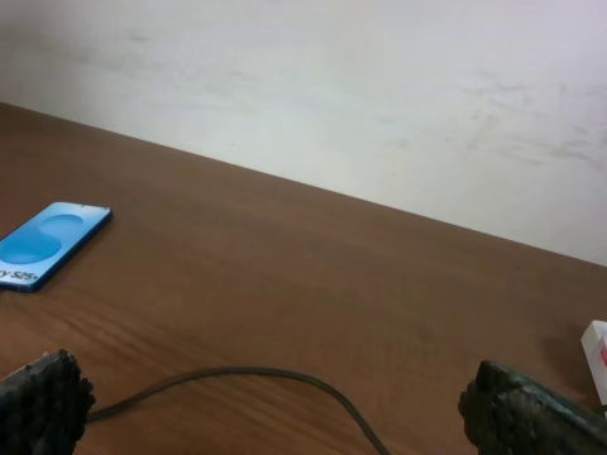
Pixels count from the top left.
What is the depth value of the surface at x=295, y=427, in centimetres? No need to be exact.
about 28 cm
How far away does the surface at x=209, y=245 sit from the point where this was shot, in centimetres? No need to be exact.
about 46 cm
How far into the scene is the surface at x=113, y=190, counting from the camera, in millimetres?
about 550 mm
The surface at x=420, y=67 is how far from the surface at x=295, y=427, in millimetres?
about 466 mm
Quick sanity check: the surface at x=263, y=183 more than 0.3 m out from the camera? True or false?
true
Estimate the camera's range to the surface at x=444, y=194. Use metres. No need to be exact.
about 0.60 m
